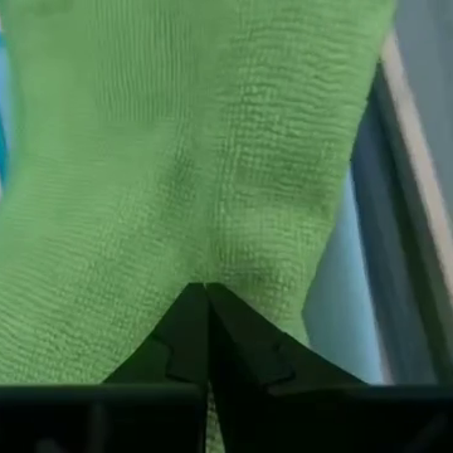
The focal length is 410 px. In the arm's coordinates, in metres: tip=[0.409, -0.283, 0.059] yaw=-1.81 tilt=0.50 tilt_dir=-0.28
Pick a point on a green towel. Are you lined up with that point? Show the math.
Green towel: pixel (232, 76)
Where the gripper would land: (198, 293)
Gap right in the image ≈ 0.004 m
Gap up in the image ≈ 0.059 m
Image right, in the arm's axes = (cos(yaw), sin(yaw)) = (cos(-1.81), sin(-1.81)) = (-0.237, -0.972)
Image up, in the arm's axes = (-sin(yaw), cos(yaw)) = (0.972, -0.237)
Move = gap right × image right + gap up × image up = 0.004 × (-0.237, -0.972) + 0.059 × (0.972, -0.237) = (0.056, -0.018) m
New position = tip + move = (0.409, -0.283) + (0.056, -0.018) = (0.465, -0.301) m
Distance to move = √(0.056² + (-0.018)²) = 0.059 m
Lined up (within 0.02 m)? 0.059 ≥ 0.02, so no
